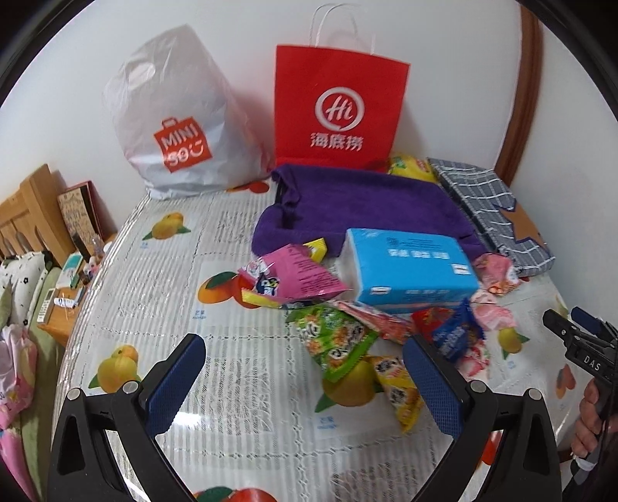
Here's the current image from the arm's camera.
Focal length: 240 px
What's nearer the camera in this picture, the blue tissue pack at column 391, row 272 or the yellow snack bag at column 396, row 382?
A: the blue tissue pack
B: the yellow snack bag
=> B
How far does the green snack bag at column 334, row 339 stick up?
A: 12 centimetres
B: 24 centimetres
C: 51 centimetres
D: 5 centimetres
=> D
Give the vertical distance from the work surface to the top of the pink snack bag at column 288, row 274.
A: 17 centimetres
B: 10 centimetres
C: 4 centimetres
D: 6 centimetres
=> D
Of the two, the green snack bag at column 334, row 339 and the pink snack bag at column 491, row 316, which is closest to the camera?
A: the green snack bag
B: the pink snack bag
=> A
